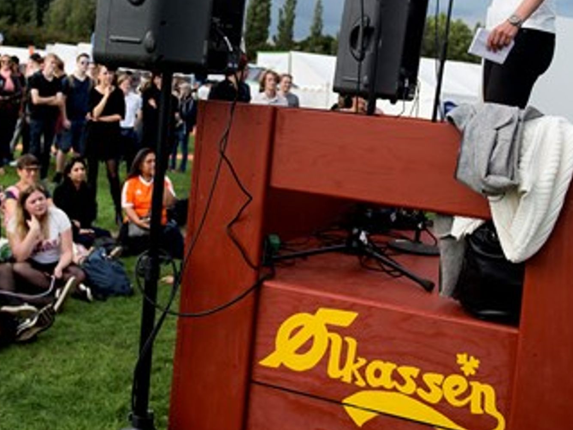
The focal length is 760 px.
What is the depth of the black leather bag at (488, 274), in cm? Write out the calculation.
Edge pixels: (490, 222), (490, 322)
True size ≈ 33.3 cm
Size in the image = 322 - 222 = 100 px
Depth = focal length × true size / size in the image = 760 × 33.3 / 100 = 253.1 cm
